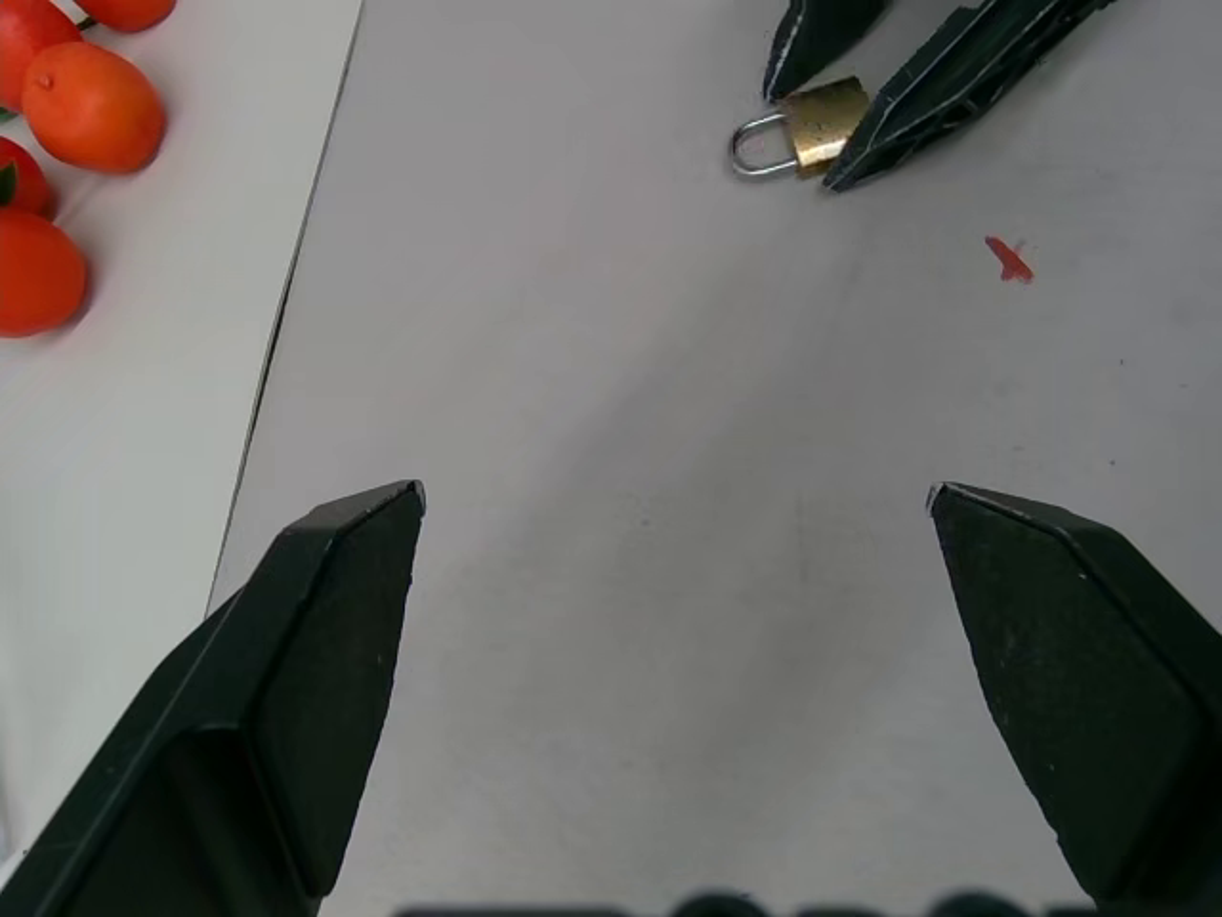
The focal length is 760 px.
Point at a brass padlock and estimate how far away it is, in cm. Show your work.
Position in the image: (821, 115)
Opposite edges: (729, 158), (862, 117)
Apparent span = √((862 - 729)² + (158 - 117)²) = 139 px
True span ≈ 3.6 cm
Depth = focal length · true span / apparent span = 760 · 3.6 / 139 = 19.7 cm
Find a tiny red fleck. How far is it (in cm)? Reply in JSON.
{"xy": [1016, 268], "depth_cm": 17.9}
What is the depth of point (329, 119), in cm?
24.7
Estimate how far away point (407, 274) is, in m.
0.225
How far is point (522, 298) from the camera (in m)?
0.212
